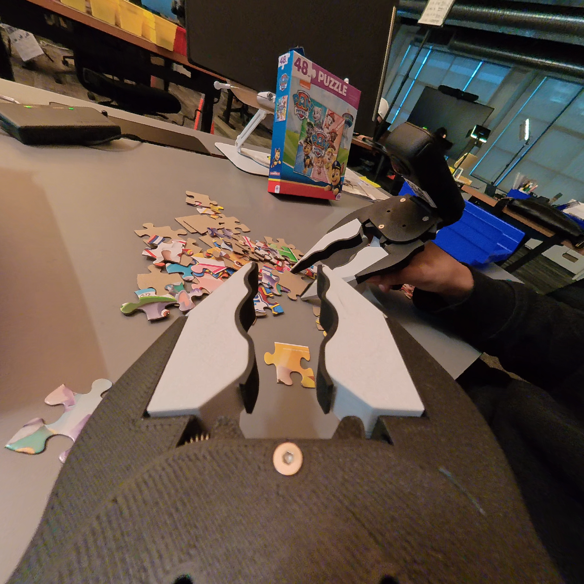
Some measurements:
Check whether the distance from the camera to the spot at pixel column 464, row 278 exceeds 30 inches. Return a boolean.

False

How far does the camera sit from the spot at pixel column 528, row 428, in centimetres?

22.8

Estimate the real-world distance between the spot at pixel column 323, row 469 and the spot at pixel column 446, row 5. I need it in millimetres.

3174

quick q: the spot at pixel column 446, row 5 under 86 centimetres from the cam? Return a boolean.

False

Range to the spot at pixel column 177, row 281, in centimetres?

22.9

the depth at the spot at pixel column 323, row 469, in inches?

1.9

